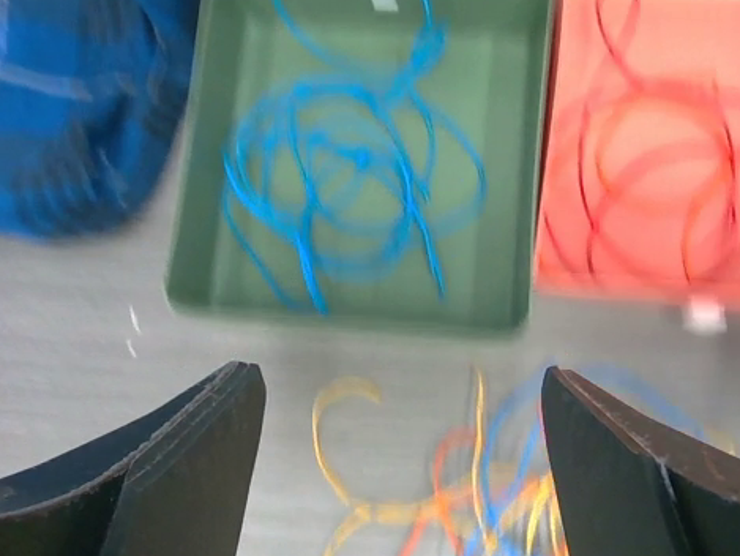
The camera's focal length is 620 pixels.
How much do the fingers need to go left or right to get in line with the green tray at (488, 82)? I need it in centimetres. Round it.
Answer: It's 5 centimetres to the right.
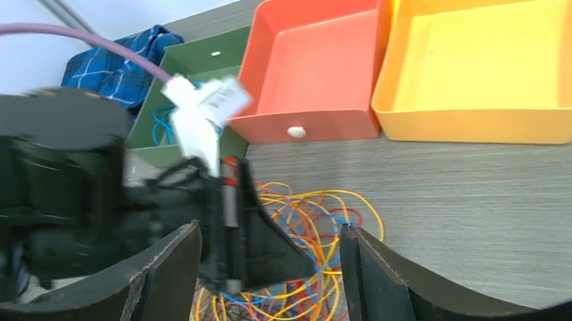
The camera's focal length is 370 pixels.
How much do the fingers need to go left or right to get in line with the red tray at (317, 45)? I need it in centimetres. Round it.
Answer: It's 6 centimetres to the right.
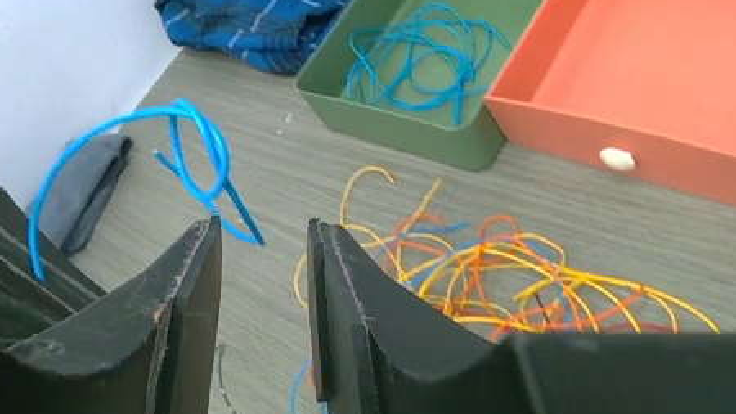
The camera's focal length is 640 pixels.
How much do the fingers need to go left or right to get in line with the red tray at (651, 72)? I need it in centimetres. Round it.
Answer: It's 27 centimetres to the right.
